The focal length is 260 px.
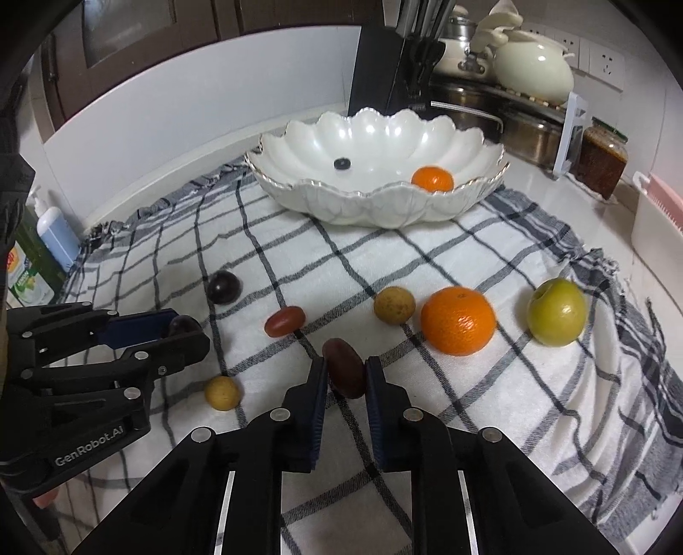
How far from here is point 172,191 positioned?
0.366 metres

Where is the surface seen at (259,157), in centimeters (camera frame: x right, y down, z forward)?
(-9.5, -15.1, 25.2)

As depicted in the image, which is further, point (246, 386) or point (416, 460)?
point (246, 386)

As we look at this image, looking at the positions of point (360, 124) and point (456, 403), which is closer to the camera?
point (456, 403)

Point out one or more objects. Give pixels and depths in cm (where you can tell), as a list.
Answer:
- dark red oblong fruit (343, 367): 11.5 cm
- small yellow fruit (222, 392): 13.5 cm
- jar (602, 162)
- black knife block (392, 72): 29.2 cm
- cream teapot (533, 68)

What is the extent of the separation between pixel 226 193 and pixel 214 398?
302mm

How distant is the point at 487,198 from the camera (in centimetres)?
26.8

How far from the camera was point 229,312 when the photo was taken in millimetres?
194

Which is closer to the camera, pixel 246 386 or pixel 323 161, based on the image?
pixel 246 386

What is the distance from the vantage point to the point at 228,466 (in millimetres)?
62

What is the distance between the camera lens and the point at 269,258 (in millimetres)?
231

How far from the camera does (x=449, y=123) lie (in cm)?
29.2

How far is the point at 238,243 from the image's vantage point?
25.1 cm

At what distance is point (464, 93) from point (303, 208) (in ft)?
1.417

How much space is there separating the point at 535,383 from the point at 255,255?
252 mm

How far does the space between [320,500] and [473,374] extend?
0.117m

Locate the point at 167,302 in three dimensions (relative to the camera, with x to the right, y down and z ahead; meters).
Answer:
(-0.169, 0.008, 0.208)

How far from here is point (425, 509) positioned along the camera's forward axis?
41 millimetres
